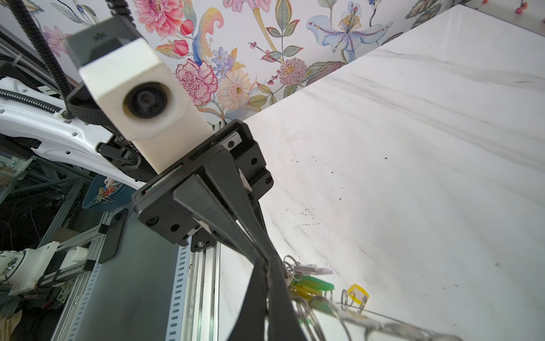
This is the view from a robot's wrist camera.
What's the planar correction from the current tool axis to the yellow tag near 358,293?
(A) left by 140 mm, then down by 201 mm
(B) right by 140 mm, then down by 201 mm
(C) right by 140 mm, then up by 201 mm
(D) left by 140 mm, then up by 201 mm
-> B
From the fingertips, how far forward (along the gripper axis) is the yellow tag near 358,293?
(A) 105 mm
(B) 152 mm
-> A
